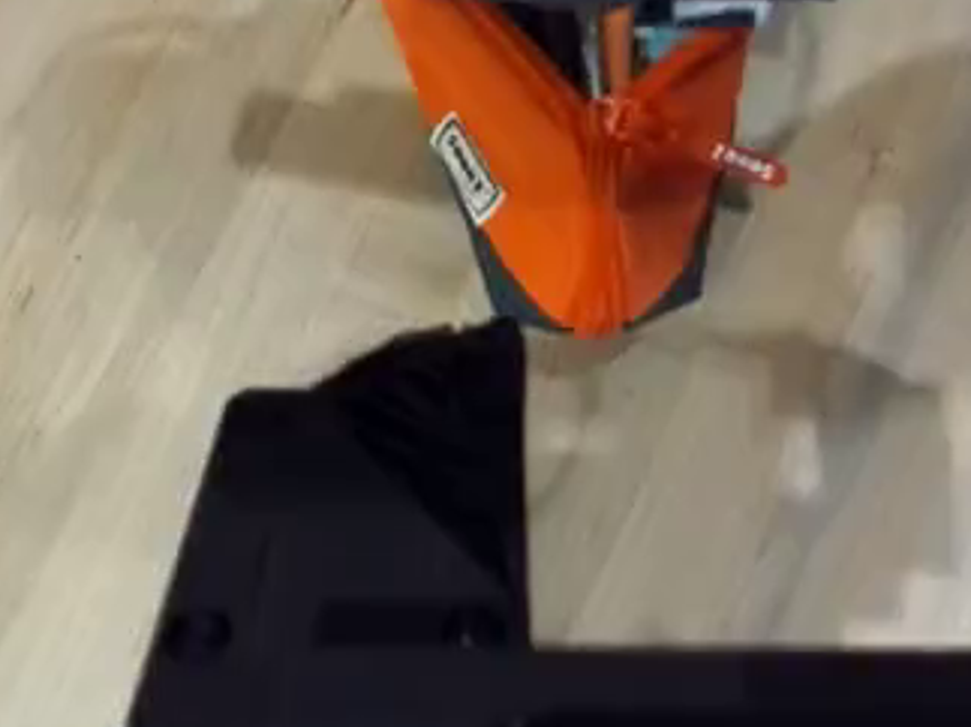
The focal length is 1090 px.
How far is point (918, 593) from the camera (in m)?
0.388
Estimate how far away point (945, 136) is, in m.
0.418
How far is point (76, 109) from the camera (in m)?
0.428
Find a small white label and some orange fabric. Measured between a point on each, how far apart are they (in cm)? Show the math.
Small white label: pixel (482, 196), depth ≈ 38.0 cm
Orange fabric: pixel (602, 166), depth ≈ 32.4 cm
Difference across the image ≈ 3.8 cm
Depth difference = 38.0 − 32.4 = 5.6 cm
Total distance = √(difference across the image² + depth difference²) = √(3.8² + 5.6²) = 6.8 cm
